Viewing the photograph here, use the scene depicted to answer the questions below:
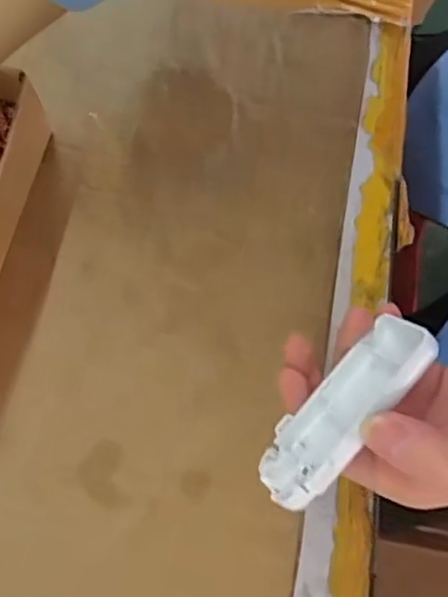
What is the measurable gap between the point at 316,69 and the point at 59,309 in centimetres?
22.5

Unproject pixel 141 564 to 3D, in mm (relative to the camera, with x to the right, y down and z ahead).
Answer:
(-46, 137, 349)

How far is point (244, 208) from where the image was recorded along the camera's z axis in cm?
37.8

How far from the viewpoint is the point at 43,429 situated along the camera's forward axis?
35.0cm

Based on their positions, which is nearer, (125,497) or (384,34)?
(125,497)

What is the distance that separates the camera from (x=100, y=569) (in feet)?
1.138

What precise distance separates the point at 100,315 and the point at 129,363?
0.107 ft

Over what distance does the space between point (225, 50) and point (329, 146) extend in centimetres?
9.7

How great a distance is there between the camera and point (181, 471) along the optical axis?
1.173 feet

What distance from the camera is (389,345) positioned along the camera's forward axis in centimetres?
30.1

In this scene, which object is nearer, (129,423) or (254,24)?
(129,423)

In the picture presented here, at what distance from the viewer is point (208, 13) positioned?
39.8 cm

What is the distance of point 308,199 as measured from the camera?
0.378m

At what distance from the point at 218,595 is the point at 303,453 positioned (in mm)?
104

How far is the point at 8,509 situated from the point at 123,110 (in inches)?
9.64

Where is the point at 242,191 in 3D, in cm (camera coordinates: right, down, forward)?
(1.1, -6.8, 37.9)

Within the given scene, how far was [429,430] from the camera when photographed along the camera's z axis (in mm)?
261

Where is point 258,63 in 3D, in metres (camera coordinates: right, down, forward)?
(0.024, -0.158, 0.394)

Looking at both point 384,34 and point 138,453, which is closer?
point 138,453

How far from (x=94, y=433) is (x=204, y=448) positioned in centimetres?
6.1

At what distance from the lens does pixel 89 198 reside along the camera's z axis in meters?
0.378
